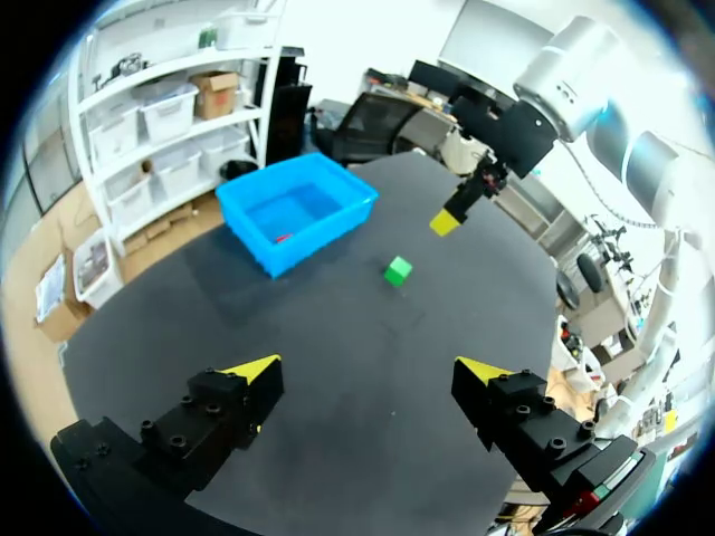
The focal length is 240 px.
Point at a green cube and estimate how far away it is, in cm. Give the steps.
Location: (398, 270)
Opposite edges: (389, 282), (406, 260)
Span in the image = sqrt((406 - 389)**2 + (282 - 260)**2) = 28 px
Real span ~ 4.3 cm
Distance = focal length * real span / span in the image = 240 * 4.3 / 28 = 36.9 cm
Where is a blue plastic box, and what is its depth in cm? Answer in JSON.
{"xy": [286, 209], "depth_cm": 40.8}
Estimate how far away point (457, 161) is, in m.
1.74
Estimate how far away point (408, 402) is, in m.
0.28
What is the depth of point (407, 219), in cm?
50.8
